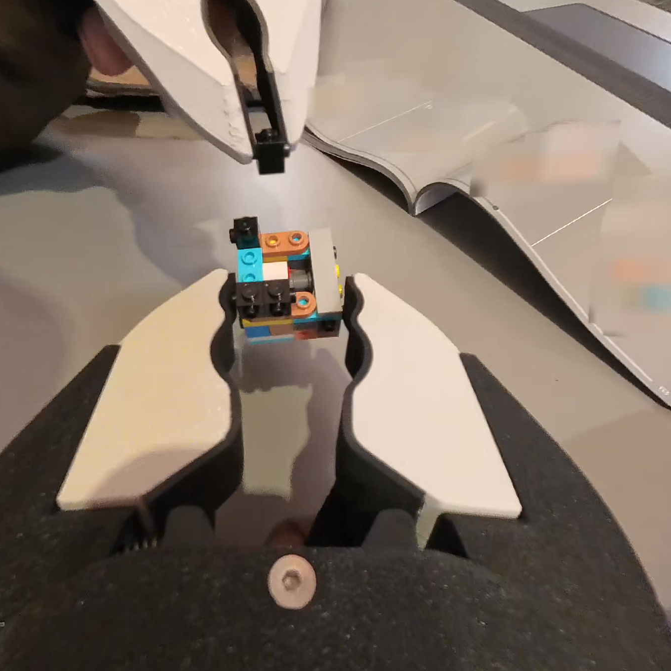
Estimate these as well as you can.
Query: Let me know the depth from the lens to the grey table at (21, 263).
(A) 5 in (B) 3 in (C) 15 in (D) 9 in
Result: (D) 9 in
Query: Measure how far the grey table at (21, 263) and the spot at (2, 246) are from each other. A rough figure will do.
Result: 1 in
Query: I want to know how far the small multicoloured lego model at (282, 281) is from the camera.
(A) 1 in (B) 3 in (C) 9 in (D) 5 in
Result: (D) 5 in
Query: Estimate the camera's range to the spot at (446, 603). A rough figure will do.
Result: 2 in
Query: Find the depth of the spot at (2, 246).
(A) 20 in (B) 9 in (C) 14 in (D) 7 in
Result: (B) 9 in
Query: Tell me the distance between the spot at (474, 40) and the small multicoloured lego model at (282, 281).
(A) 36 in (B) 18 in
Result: (B) 18 in
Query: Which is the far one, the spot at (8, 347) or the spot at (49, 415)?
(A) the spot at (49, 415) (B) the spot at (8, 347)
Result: (B) the spot at (8, 347)
